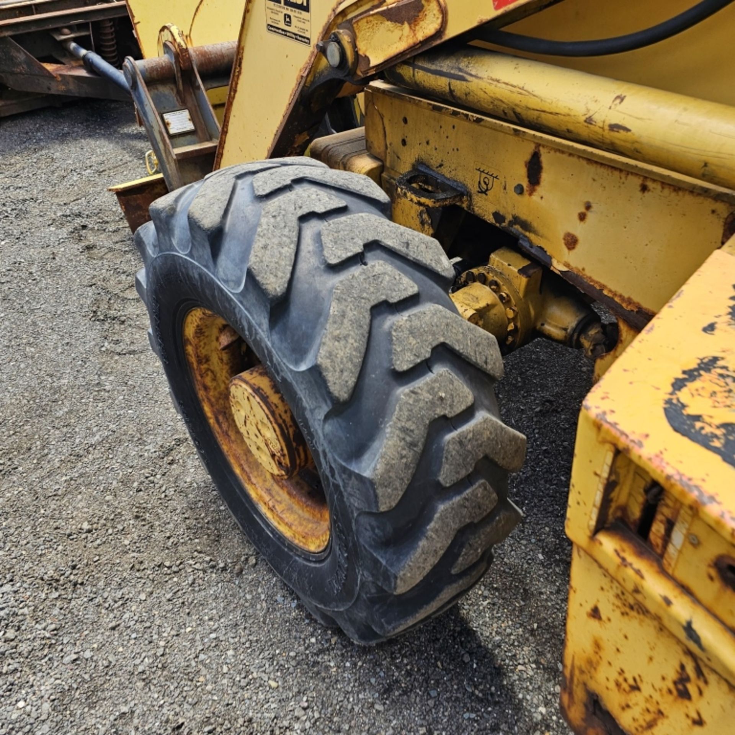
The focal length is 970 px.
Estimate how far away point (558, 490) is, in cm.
279.8
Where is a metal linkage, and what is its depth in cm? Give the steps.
Pixel: (180, 103)
Edges: (177, 28), (182, 185)
Apparent size = √((182 - 177)² + (185 - 28)²) = 157 px
True size ≈ 57.4 cm
Distance from the camera = focal length · true size / apparent size = 970 · 57.4 / 157 = 354.6 cm
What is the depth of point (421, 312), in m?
2.08
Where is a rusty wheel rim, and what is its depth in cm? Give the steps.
Pixel: (255, 430)
Edges: (193, 309), (319, 551)
Apparent size = √((319 - 193)² + (551 - 309)²) = 273 px
True size ≈ 70.8 cm
Distance from the camera = focal length · true size / apparent size = 970 · 70.8 / 273 = 251.6 cm
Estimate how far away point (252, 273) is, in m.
2.10
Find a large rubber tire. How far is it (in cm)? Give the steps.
Pixel: (345, 382)
Edges: (235, 169), (456, 599)
Apparent size = √((456 - 235)² + (599 - 169)²) = 483 px
True size ≈ 104.4 cm
Distance from the camera = focal length · true size / apparent size = 970 · 104.4 / 483 = 209.7 cm
